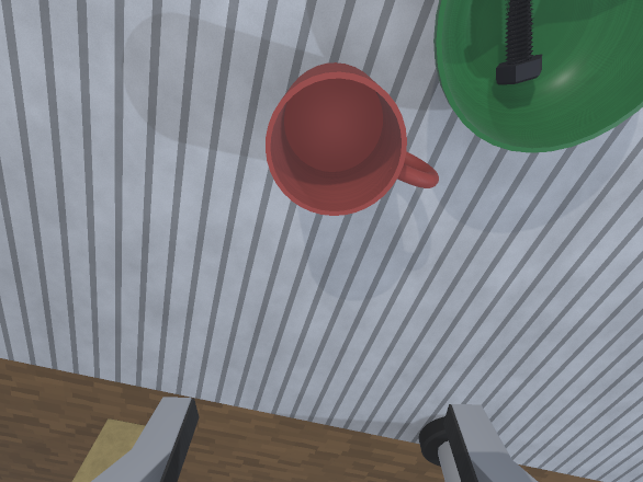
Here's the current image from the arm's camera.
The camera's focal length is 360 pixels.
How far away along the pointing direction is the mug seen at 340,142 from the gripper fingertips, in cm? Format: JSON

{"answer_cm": 21.4}

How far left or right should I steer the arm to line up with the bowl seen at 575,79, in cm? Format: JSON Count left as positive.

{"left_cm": -16.9}

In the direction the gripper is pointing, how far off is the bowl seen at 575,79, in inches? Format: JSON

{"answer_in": 7.9}

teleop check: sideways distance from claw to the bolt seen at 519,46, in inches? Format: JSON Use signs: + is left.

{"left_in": -4.8}

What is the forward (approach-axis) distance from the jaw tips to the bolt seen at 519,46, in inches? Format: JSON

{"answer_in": 7.6}

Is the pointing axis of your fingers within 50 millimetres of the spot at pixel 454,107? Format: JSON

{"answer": false}

